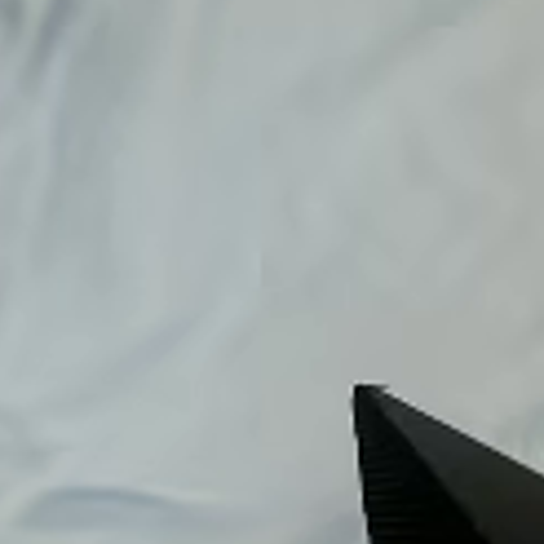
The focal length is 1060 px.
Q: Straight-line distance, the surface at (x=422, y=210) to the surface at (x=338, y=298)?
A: Roughly 4.1 cm in a straight line.
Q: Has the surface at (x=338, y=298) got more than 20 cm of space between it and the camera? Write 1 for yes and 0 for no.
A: 1
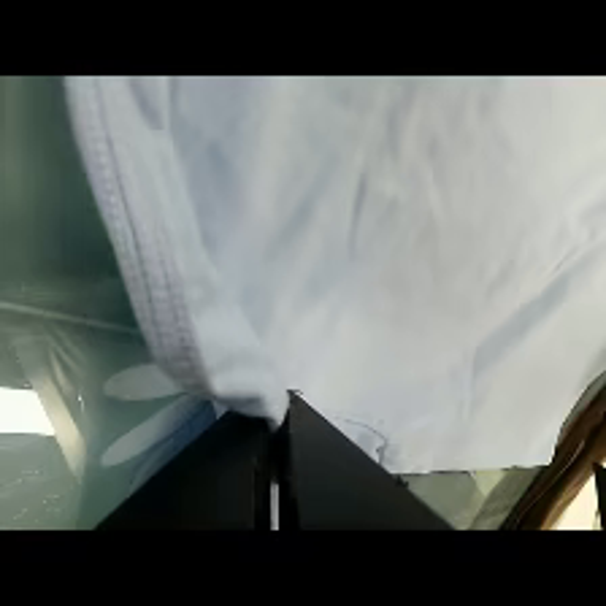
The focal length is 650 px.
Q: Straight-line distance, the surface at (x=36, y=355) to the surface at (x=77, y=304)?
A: Roughly 1.6 cm in a straight line.
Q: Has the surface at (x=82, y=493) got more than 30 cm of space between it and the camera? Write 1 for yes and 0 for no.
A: 0
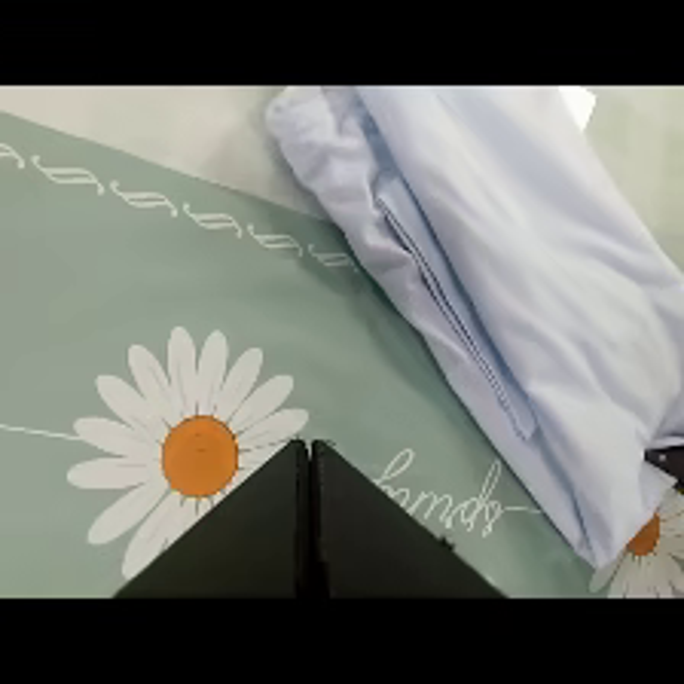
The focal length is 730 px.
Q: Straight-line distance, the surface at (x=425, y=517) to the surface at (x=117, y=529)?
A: Roughly 16.7 cm in a straight line.
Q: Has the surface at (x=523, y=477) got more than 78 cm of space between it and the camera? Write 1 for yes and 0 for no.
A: 0
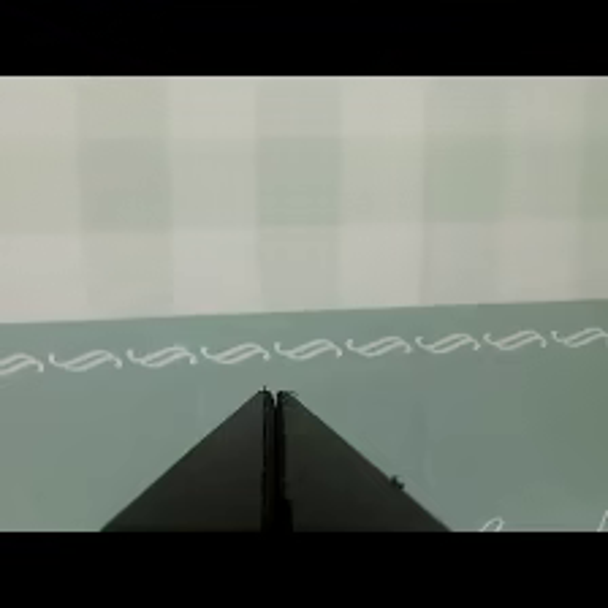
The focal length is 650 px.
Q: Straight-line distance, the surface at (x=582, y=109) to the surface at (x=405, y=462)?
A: Roughly 19.2 cm in a straight line.
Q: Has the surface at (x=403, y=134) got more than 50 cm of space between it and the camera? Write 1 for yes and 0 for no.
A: 0
